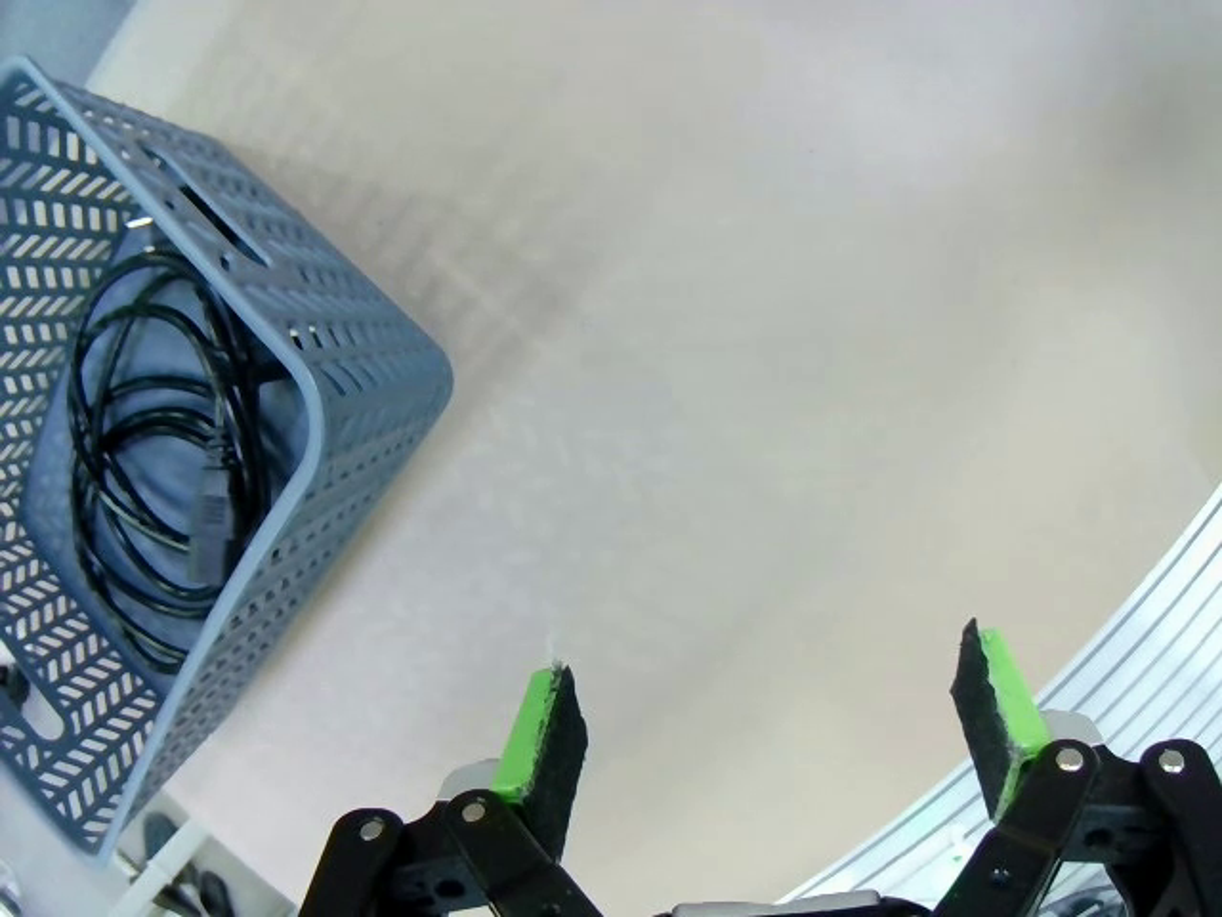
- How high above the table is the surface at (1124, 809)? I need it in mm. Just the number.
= 207
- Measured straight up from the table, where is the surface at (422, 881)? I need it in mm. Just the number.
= 210
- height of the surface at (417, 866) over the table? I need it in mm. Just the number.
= 210
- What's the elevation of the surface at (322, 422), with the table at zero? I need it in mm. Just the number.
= 128
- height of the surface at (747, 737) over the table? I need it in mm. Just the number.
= 0
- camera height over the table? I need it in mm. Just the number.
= 277
